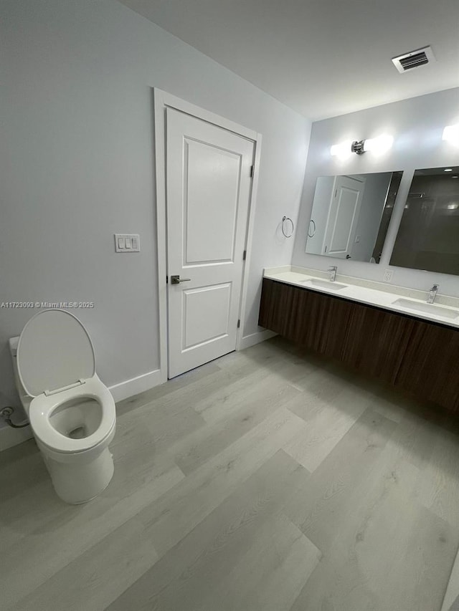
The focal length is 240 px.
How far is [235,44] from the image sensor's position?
142 centimetres

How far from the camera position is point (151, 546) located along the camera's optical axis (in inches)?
40.4

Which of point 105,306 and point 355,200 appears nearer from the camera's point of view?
point 105,306

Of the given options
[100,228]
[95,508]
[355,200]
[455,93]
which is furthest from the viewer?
[355,200]

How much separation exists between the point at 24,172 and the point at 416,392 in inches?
105

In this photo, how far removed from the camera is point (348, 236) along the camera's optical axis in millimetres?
2355

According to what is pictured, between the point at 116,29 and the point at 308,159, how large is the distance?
190 cm

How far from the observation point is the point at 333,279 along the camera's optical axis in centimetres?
246

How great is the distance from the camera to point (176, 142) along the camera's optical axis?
155 centimetres

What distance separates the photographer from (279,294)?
2.42 m

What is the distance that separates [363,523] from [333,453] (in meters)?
0.36

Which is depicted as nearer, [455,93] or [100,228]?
[100,228]

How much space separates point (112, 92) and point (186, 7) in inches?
21.2

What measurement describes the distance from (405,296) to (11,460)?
297 centimetres

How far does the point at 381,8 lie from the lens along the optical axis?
112cm

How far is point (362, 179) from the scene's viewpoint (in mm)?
2203

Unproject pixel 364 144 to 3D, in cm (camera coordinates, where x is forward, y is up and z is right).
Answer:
(212, 142, 119)

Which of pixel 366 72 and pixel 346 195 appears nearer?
pixel 366 72

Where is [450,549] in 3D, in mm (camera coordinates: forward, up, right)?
(1078, -1093, 988)

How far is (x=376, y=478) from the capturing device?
1365 mm

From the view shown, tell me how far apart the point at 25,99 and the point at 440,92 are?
8.51 ft

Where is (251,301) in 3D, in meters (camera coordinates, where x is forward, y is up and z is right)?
(2.53, 0.05, 0.23)

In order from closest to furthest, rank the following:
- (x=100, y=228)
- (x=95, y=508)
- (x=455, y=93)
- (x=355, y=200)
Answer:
(x=95, y=508) → (x=100, y=228) → (x=455, y=93) → (x=355, y=200)
